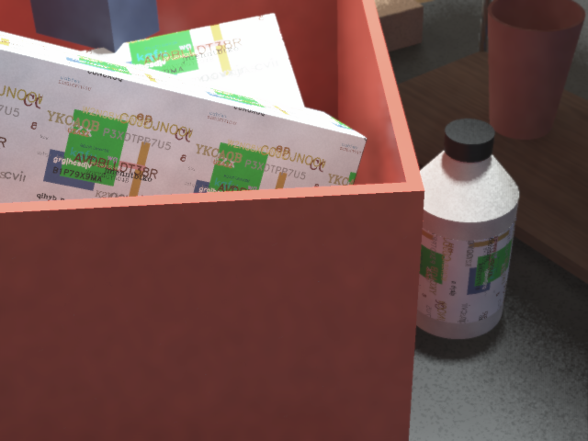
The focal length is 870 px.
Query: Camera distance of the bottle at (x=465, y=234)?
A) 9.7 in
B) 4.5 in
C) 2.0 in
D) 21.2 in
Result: D
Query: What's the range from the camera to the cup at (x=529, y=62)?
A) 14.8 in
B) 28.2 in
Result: B
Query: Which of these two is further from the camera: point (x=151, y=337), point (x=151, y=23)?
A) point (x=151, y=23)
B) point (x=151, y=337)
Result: A
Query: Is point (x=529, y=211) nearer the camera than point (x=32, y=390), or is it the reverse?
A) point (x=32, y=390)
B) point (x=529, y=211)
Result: A
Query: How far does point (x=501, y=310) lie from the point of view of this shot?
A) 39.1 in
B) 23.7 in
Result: B
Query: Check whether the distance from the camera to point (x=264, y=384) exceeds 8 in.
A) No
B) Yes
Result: B
